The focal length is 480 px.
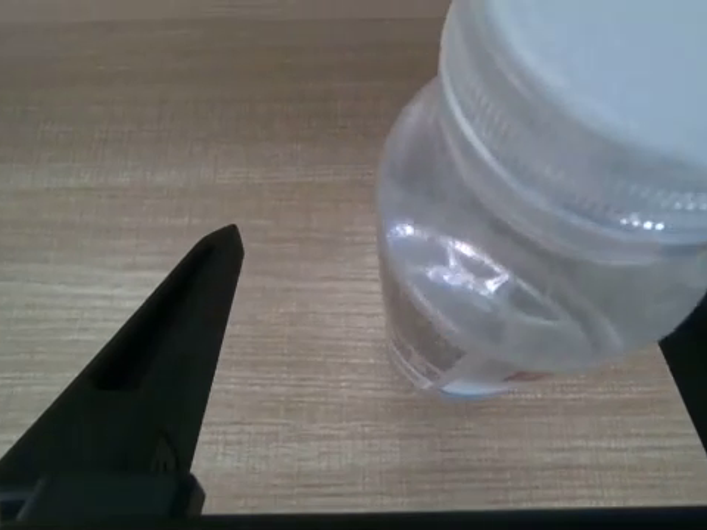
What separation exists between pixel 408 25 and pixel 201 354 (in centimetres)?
26.2

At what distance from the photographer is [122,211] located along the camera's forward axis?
258 mm

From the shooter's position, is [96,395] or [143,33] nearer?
[96,395]

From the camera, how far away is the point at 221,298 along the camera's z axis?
10.7cm

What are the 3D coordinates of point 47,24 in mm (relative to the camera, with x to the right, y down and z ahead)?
(-186, -148, 304)

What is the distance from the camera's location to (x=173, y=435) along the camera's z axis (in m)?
0.083

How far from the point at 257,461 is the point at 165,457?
145 mm

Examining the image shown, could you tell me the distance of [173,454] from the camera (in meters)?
0.083

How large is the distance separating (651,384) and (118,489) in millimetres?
230

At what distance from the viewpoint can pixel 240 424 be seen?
0.219 m

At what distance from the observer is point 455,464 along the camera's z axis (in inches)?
8.20

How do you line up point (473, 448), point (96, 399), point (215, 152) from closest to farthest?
point (96, 399) → point (473, 448) → point (215, 152)

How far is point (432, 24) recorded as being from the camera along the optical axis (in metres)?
0.289

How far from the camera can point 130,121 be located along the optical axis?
0.909 ft

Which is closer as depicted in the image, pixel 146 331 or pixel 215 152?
pixel 146 331

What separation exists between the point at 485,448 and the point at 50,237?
0.781 feet

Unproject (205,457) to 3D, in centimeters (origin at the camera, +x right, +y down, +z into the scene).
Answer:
(-6.5, 8.4, 21.5)

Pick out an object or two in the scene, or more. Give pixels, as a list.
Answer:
- clear jar (597, 192)
